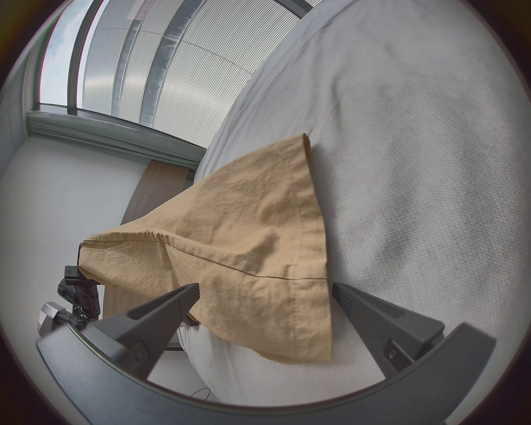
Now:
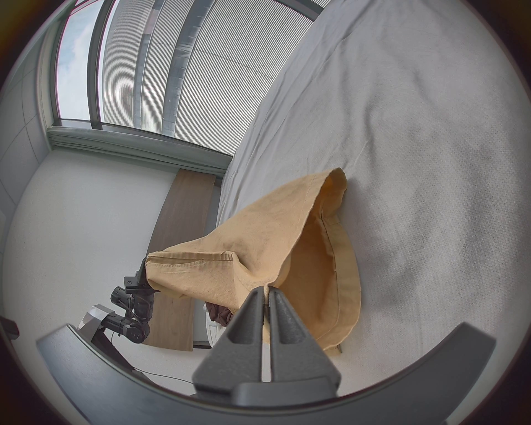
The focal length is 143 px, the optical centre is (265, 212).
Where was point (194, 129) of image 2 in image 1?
[172, 122]
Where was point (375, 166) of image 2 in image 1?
[341, 128]
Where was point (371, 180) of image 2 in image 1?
[337, 143]
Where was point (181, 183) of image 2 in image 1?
[152, 174]
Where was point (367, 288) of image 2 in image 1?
[336, 272]
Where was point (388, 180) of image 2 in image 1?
[357, 139]
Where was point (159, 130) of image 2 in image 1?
[136, 121]
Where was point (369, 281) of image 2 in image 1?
[339, 262]
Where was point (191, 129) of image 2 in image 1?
[169, 122]
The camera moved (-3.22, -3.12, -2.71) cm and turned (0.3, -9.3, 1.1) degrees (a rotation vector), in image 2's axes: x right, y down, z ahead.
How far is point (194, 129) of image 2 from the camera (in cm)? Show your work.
Same point in image 1: (172, 122)
Lens distortion: too large to triangulate
Estimated depth ≈ 112.0 cm
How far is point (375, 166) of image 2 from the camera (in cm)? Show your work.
Same point in image 1: (341, 128)
Lens distortion: too large to triangulate
Estimated depth ≈ 13.2 cm
